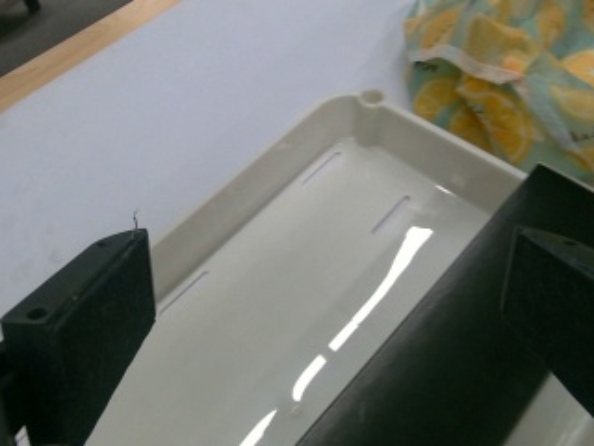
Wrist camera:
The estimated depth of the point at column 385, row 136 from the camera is 10.1 inches.
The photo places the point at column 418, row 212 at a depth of 9.6 inches.
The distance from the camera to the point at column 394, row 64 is 12.4 inches.
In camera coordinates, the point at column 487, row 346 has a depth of 5.7 inches.
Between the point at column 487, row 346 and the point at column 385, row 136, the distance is 5.9 inches.
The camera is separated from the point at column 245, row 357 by 8.2 inches.
